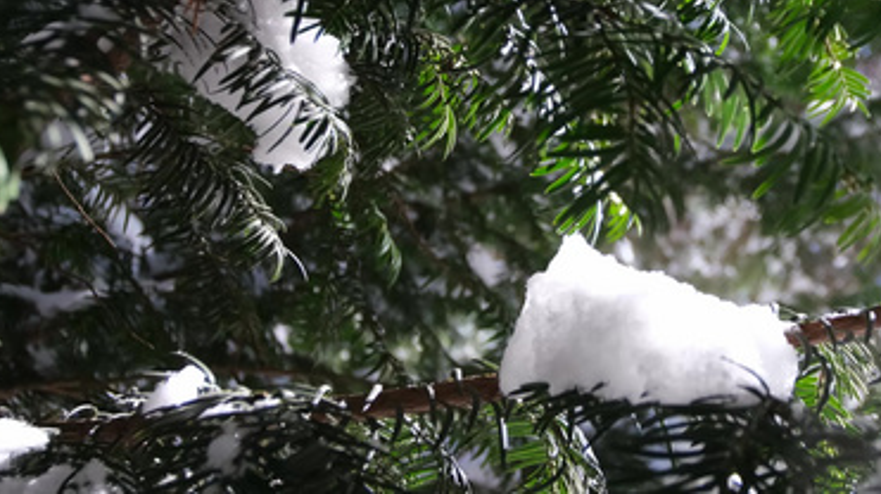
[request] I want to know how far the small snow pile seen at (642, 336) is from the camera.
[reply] I'd say 61.5 cm.
